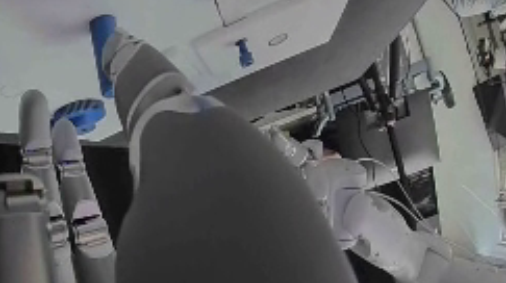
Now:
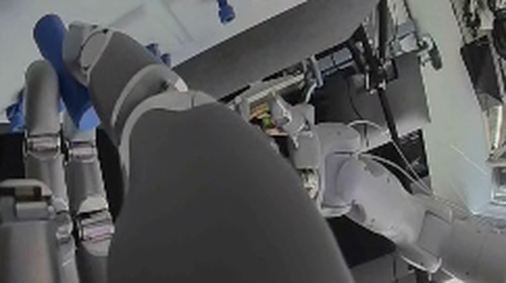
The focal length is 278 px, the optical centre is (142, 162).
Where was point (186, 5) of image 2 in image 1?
[211, 48]
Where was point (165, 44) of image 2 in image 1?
[189, 79]
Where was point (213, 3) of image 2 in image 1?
[234, 48]
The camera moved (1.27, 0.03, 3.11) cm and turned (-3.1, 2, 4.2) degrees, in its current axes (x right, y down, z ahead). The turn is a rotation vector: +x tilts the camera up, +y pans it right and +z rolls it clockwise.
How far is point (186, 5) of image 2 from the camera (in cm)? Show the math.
Match in image 1: (211, 48)
Lens distortion: too large to triangulate
Estimated depth ≈ 21.1 cm
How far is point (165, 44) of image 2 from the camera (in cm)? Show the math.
Match in image 1: (189, 79)
Lens distortion: too large to triangulate
Estimated depth ≈ 27.1 cm
